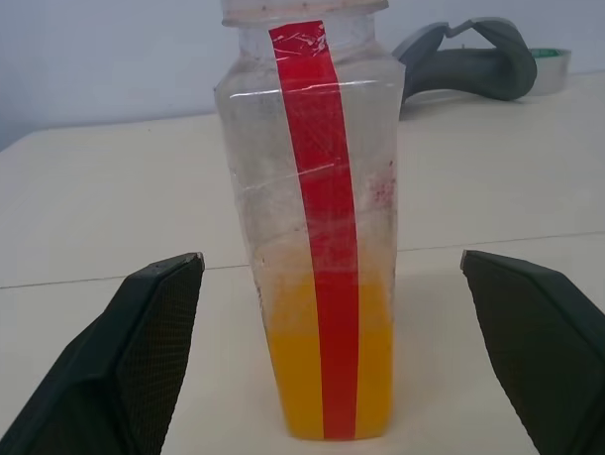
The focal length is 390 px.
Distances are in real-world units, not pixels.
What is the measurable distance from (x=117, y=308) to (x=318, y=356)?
0.072 m

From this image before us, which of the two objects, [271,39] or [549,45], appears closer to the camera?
[271,39]

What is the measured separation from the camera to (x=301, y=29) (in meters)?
0.096

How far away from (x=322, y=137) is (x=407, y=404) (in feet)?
0.389

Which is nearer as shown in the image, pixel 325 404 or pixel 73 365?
pixel 73 365

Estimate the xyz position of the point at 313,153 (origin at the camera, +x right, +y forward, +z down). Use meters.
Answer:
(0.003, 0.093, -0.018)

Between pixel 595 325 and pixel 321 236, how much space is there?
0.199ft

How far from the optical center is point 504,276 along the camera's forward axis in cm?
8.3

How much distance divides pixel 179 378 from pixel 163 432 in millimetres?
11

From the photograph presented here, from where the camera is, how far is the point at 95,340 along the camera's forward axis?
2.43 inches

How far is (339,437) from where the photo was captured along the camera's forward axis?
0.478 ft

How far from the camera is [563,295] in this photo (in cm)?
6.9

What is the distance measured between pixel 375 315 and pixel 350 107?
0.062 meters

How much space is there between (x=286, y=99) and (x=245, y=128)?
0.012 meters

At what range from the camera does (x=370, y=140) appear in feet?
0.298

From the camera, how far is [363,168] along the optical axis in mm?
94

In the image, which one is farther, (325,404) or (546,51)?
(546,51)

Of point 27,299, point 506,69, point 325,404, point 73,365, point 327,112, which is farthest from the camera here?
point 506,69

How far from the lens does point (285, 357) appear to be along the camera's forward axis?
12.7 cm

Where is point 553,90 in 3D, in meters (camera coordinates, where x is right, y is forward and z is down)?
(0.312, 0.482, -0.171)

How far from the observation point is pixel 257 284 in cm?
11.6

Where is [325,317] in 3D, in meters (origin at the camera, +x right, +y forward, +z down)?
(0.007, 0.115, 0.027)

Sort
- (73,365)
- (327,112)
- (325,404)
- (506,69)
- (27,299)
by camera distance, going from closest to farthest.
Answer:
(73,365)
(327,112)
(325,404)
(27,299)
(506,69)
